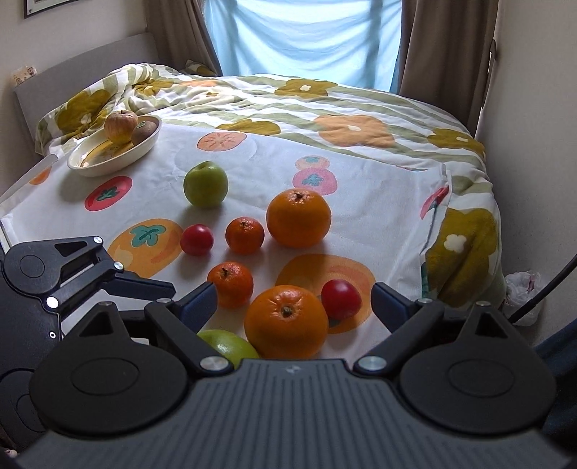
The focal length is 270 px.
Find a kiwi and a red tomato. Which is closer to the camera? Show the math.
Kiwi: at (146, 132), depth: about 39.8 cm
Red tomato: at (341, 299), depth: about 19.9 cm
Compare the depths: 19.9 < 39.8
Closer: red tomato
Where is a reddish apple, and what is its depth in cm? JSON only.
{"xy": [121, 126], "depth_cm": 40.0}
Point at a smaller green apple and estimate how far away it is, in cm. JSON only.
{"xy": [206, 184], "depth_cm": 27.9}
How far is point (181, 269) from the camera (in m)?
0.24
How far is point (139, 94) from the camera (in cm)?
112.1
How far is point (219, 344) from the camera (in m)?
0.13
